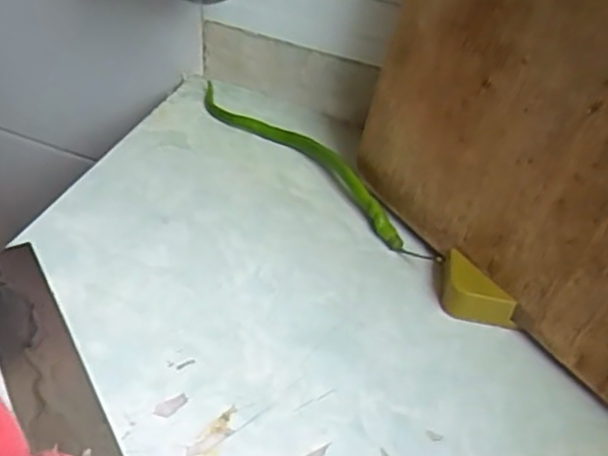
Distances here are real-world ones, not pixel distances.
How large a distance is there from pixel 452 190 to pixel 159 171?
0.254 metres

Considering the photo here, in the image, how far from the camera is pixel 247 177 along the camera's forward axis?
580 millimetres

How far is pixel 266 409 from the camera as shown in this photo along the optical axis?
1.356ft

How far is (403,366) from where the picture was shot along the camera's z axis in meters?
0.450

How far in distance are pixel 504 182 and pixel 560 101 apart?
0.068 meters

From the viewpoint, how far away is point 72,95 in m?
0.796

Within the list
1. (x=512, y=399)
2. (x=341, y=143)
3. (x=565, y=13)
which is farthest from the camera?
(x=341, y=143)

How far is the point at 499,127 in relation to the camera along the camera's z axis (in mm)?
439

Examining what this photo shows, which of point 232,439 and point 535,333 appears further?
point 535,333

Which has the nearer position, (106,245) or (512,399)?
(512,399)

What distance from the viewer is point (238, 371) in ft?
1.422

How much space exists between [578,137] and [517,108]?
0.046m

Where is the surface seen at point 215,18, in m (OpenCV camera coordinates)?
(-0.086, -0.203, 0.630)

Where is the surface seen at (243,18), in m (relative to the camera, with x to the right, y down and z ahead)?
(-0.058, -0.200, 0.620)

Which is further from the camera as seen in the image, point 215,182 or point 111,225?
point 215,182

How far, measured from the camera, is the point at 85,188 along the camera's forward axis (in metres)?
0.550

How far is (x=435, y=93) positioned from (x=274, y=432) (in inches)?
10.59

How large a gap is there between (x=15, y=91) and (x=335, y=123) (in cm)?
43.0

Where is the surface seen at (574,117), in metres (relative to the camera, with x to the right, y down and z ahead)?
(0.166, -0.067, 0.398)

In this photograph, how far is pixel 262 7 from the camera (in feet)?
1.991

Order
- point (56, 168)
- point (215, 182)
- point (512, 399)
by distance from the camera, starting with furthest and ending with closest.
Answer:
point (56, 168) > point (215, 182) > point (512, 399)

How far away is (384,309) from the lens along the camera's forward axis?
0.488 metres
